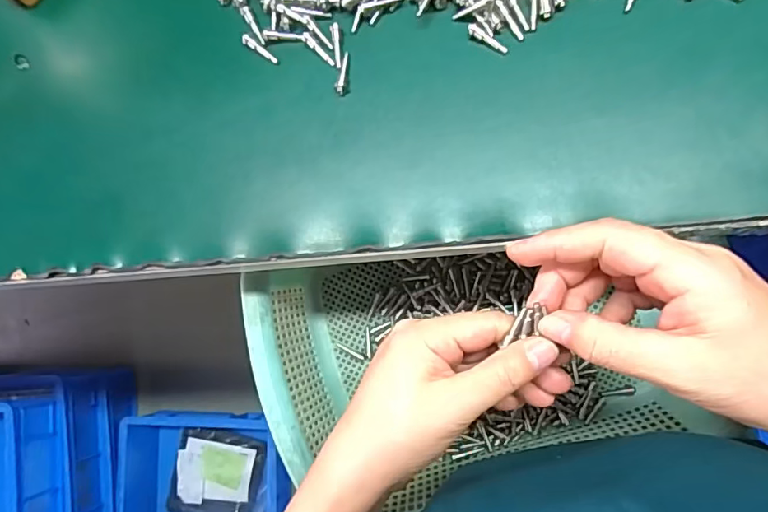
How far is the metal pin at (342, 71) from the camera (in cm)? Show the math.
Opposite edges: (343, 51), (341, 96)
Physical size ≈ 2.5 cm
Size in the image = √((343 - 341)² + (96 - 51)²) = 45 px
Focal length ≈ 520 px
Distance from the camera = focal length × physical size / size in the image = 520 × 2.5 / 45 = 28.9 cm
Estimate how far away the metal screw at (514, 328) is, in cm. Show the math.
Opposite edges: (525, 307), (502, 348)
Physical size ≈ 2.2 cm
Size in the image = √((525 - 502)² + (348 - 307)²) = 47 px
Distance from the camera = focal length × physical size / size in the image = 520 × 2.2 / 47 = 24.3 cm
